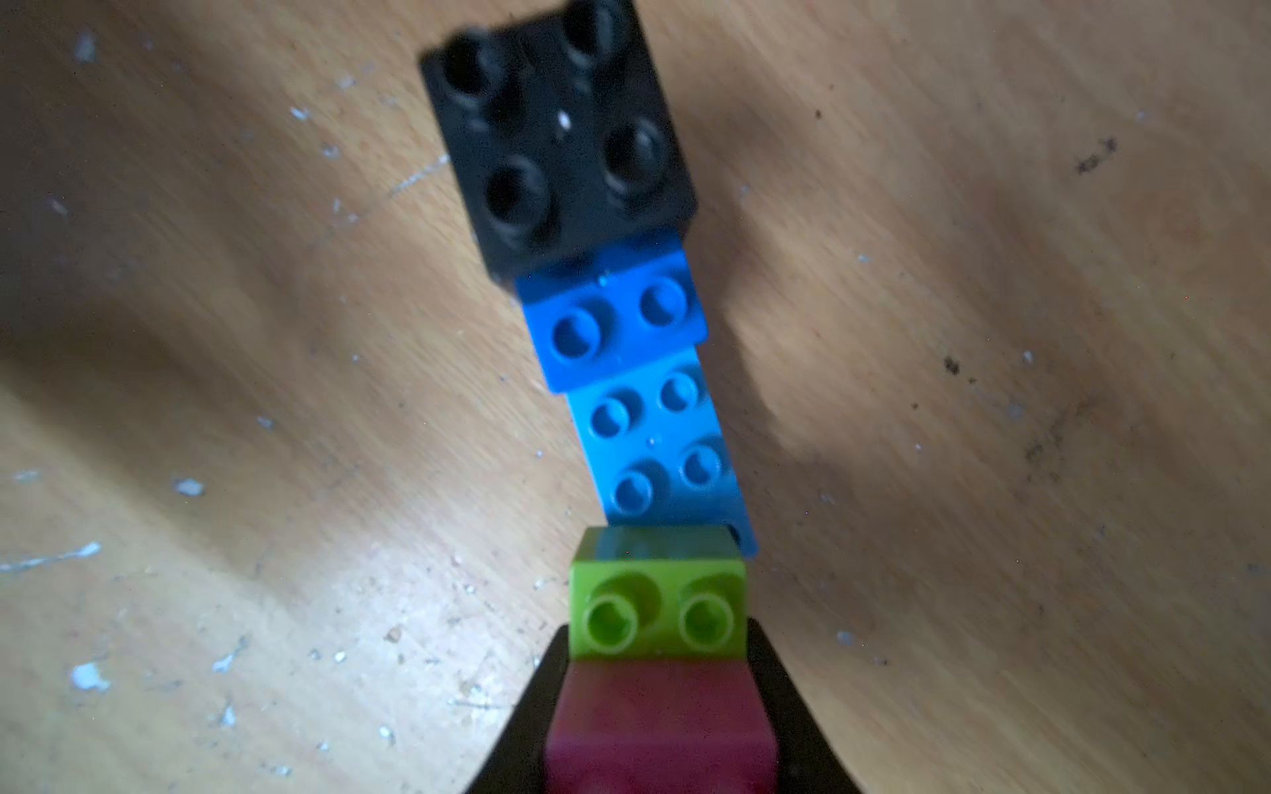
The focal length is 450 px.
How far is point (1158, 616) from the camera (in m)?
0.129
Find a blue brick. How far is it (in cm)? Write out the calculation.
Position in the image: (646, 420)
Edge pixels: (598, 492), (726, 450)
Size in pixels = sqrt((726 - 598)^2 + (492 - 450)^2) = 135 px
Actual size: about 2.7 cm
Distance = focal length * actual size / size in pixels = 450 * 2.7 / 135 = 9.0 cm
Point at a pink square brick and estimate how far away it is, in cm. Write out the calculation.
Position in the image: (629, 709)
Edge pixels: (551, 726), (770, 726)
Size in pixels = 770 - 551 = 219 px
Actual size: about 3.0 cm
Distance = focal length * actual size / size in pixels = 450 * 3.0 / 219 = 6.2 cm
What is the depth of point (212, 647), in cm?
11.8
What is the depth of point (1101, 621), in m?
0.128
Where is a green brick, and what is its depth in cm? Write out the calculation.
Position in the image: (655, 580)
Edge pixels: (570, 592), (745, 592)
Size in pixels = 745 - 570 = 175 px
Actual size: about 2.8 cm
Distance = focal length * actual size / size in pixels = 450 * 2.8 / 175 = 7.2 cm
